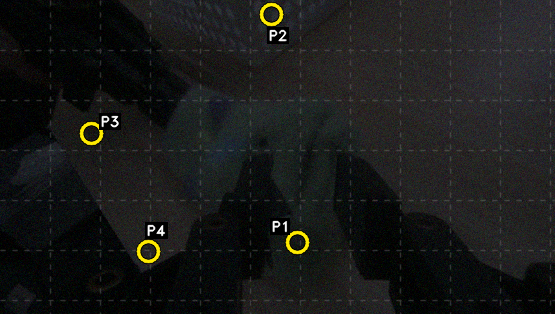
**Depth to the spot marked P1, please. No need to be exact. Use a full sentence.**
The z-distance from the camera to the spot marked P1 is 14 centimeters.

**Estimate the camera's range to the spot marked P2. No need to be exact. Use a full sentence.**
The spot marked P2 lies at roughly 23 centimeters from the camera.

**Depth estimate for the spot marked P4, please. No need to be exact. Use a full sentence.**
The range from the camera to the spot marked P4 is 18 centimeters.

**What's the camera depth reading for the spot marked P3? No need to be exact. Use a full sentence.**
The distance between the camera and the spot marked P3 comes out to 26 centimeters.

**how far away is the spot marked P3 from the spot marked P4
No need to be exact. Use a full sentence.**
distance from the spot marked P4 to the spot marked P3 is roughly 14 centimeters

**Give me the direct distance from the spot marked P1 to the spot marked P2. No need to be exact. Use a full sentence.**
The spot marked P2 lies at a distance from the spot marked P1 of about 18 centimeters.

